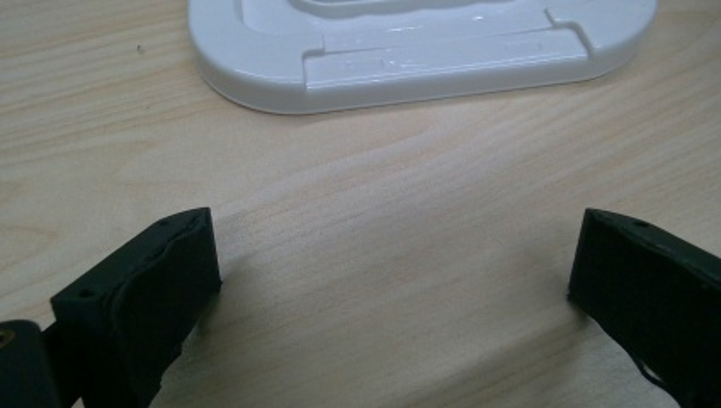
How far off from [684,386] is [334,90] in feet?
0.347

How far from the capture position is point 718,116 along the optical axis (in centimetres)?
12.2

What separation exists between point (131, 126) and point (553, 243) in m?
0.136

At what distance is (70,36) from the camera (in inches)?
5.54

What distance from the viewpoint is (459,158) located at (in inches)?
4.51

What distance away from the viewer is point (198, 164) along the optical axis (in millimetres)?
115

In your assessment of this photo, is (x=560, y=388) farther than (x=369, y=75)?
No

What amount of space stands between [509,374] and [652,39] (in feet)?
0.444

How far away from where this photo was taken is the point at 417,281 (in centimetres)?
9.8

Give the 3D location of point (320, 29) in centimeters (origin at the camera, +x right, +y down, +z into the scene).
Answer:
(-1.4, -6.2, 13.0)

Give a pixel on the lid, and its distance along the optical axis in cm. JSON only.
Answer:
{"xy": [408, 46], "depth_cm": 12.1}

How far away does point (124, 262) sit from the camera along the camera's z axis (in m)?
0.064

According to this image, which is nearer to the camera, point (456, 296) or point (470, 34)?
point (456, 296)

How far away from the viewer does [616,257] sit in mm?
73

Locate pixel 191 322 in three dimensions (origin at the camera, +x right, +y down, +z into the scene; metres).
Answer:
(-0.034, 0.024, 0.075)

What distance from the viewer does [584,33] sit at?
0.121m

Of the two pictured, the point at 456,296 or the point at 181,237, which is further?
the point at 456,296

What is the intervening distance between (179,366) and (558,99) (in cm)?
13.9
